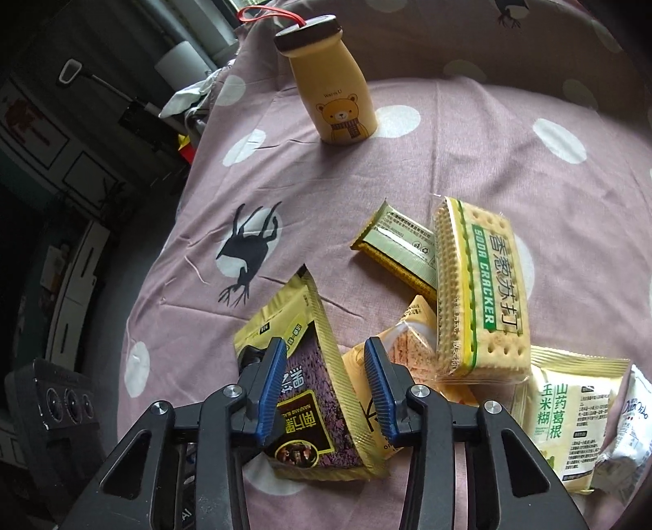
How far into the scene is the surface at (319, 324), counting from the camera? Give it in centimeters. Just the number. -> 13.0
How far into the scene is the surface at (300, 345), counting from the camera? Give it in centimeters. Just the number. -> 13.5
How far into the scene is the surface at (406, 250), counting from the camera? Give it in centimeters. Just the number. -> 15.1
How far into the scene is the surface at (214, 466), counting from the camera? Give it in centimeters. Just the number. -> 4.4
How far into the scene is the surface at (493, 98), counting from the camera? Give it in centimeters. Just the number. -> 17.6
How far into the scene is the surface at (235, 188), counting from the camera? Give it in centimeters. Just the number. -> 25.9
